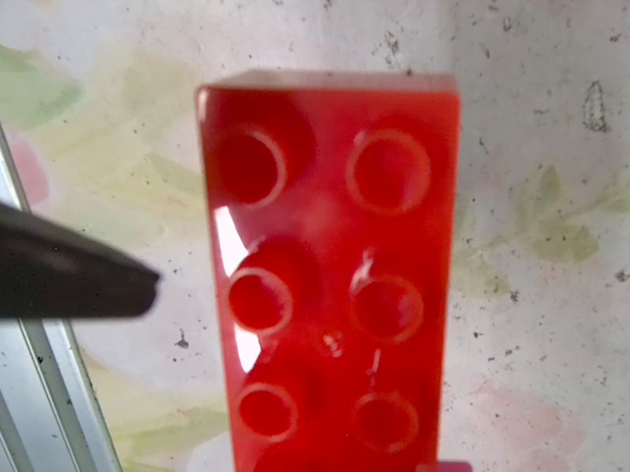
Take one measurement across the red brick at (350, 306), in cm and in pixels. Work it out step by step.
Physical size ≈ 2.9 cm
Edges: (219, 304), (446, 309)
Size in the image = √((446 − 219)² + (309 − 304)²) = 227 px
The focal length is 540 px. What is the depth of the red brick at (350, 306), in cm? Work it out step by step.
Depth = focal length × physical size / size in the image = 540 × 2.9 / 227 = 6.9 cm
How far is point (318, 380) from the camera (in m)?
0.07
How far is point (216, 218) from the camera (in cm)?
6.7
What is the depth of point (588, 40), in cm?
16.6
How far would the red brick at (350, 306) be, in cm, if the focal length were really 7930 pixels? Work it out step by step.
Depth = focal length × physical size / size in the image = 7930 × 2.9 / 227 = 101.3 cm
